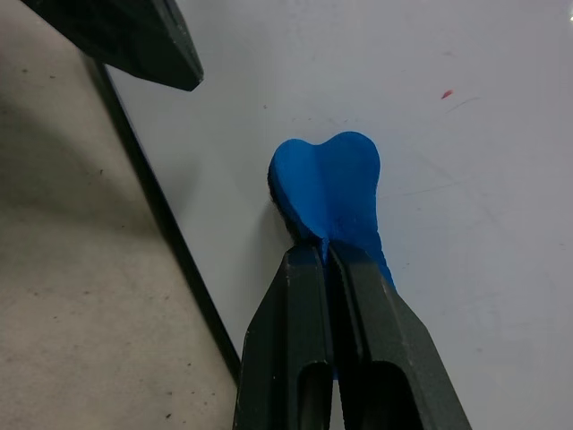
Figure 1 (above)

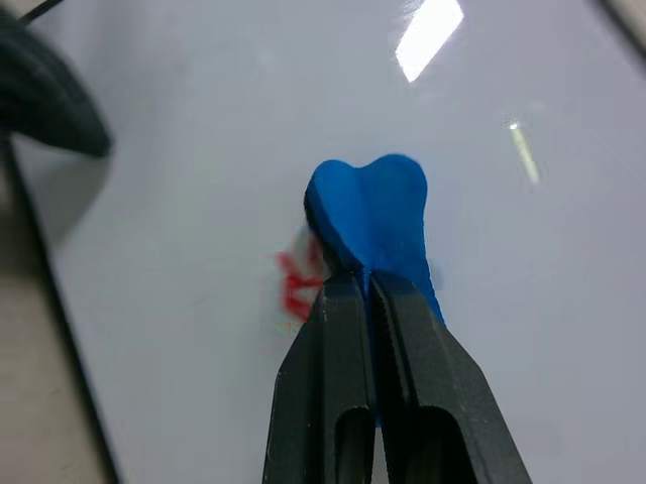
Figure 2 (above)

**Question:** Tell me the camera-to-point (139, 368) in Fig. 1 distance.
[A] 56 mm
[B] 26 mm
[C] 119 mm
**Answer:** [C]

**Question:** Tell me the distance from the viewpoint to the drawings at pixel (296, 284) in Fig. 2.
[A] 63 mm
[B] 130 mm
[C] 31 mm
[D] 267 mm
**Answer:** [B]

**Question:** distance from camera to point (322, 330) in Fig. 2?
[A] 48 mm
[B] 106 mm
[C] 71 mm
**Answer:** [C]

